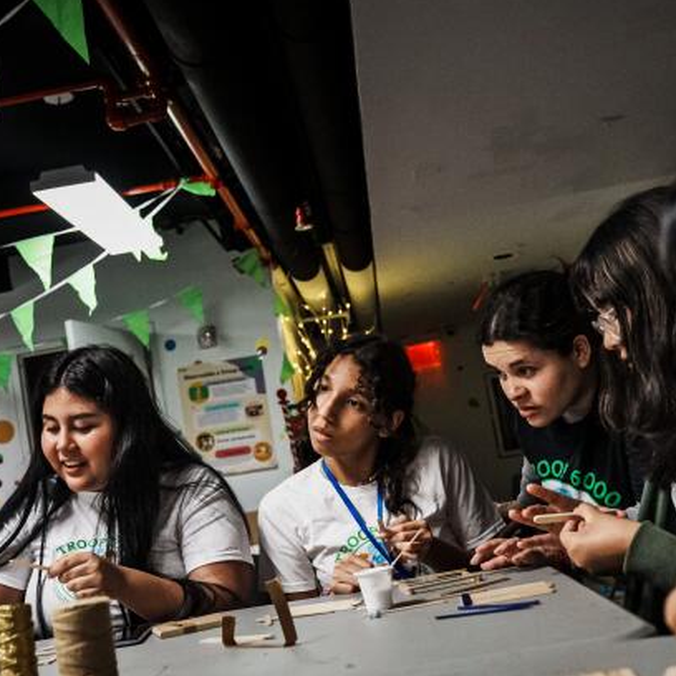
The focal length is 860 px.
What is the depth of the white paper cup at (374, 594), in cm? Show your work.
Edge pixels: (374, 566), (374, 617)
Physical span ≈ 10.5 cm
Span in pixels = 617 − 566 = 51 px
Depth = focal length × physical span / span in pixels = 860 × 10.5 / 51 = 177.1 cm
